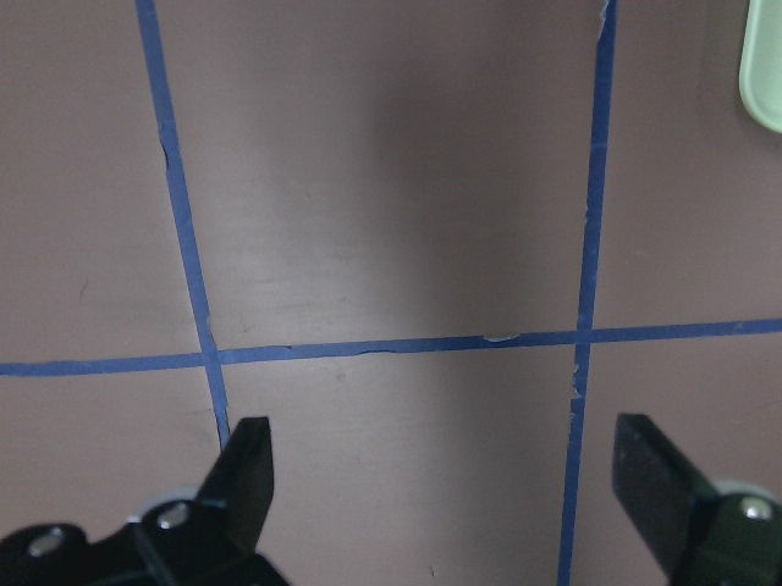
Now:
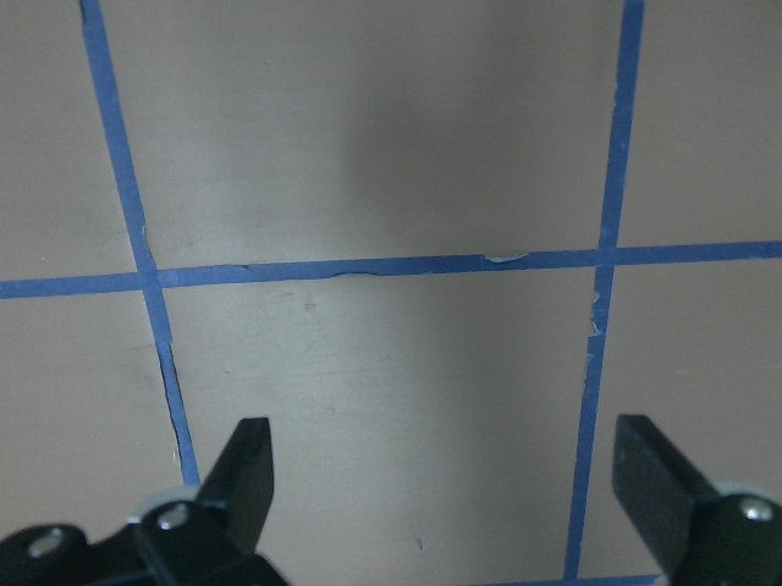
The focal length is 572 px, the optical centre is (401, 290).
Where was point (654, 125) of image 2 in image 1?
[618, 235]
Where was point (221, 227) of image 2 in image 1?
[270, 317]
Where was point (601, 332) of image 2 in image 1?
[581, 396]
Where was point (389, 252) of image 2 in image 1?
[405, 334]
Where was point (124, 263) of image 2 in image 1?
[190, 345]
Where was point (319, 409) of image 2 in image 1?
[347, 460]
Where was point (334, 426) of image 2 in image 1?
[359, 474]
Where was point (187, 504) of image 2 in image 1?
on the gripper
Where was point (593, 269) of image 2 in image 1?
[573, 346]
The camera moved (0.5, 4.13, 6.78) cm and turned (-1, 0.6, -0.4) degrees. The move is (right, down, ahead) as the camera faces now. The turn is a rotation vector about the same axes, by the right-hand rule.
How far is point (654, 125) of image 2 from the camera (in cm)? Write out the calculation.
In image 1: (618, 235)
Lens distortion: small
With the camera's turn undone = (618, 235) rotated by (1, -0.6, 0.4) degrees = (612, 227)
Shift in y = 227 − 125 = 102 px
Pixels from centre = 227 − 290 = -63 px
Depth = (focal length × move down − pixels from centre × move ahead) ÷ shift = (572 × 4.13 − (-63) × 6.78) ÷ 102 = (2362.36 − (-427.14)) ÷ 102 = 2789.5 ÷ 102 = 27.3 cm
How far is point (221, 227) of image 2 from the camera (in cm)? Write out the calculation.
In image 1: (270, 317)
Lens distortion: small
With the camera's turn undone = (270, 317) rotated by (1, -0.6, 0.4) degrees = (264, 306)
Shift in y = 306 − 227 = 79 px
Pixels from centre = 306 − 290 = 16 px
Depth = (focal length × move down − pixels from centre × move ahead) ÷ shift = (572 × 4.13 − 16 × 6.78) ÷ 79 = (2362.36 − 108.48) ÷ 79 = 2253.88 ÷ 79 = 28.5 cm
